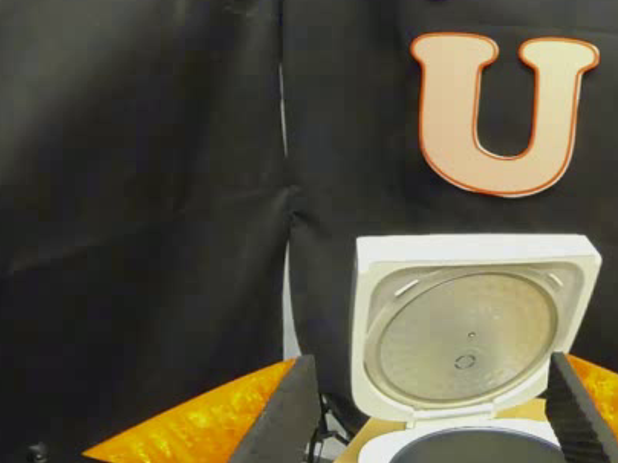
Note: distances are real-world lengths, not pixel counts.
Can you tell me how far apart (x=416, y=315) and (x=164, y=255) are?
0.481 metres

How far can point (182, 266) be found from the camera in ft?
2.627

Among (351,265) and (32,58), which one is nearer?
(32,58)

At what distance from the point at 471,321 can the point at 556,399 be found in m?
0.298

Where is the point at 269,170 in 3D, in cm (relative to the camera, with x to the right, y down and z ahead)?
(-8.0, -13.6, 97.6)

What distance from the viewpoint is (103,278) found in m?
0.665

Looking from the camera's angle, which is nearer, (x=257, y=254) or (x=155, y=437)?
(x=155, y=437)

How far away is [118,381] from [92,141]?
40.0 centimetres

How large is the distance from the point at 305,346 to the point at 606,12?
99.7cm

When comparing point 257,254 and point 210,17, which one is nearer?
point 210,17

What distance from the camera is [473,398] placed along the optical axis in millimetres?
485

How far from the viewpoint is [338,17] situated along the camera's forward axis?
2.949 ft

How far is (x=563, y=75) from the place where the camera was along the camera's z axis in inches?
26.59

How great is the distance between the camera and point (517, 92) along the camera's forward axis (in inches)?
28.82

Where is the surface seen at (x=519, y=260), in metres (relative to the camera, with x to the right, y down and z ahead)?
(0.172, 0.031, 0.377)

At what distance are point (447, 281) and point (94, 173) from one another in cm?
49.5

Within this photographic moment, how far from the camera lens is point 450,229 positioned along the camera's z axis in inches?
34.27

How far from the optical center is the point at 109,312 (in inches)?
26.75

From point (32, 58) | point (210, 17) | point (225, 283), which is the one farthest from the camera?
point (225, 283)

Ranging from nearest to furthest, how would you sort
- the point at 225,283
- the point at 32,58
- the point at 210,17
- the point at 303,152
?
the point at 32,58 < the point at 210,17 < the point at 225,283 < the point at 303,152

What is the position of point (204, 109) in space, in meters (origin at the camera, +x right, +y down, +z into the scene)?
(-0.186, -0.227, 0.799)

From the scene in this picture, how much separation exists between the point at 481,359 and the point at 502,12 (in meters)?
0.653

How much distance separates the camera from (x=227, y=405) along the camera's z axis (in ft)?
0.428
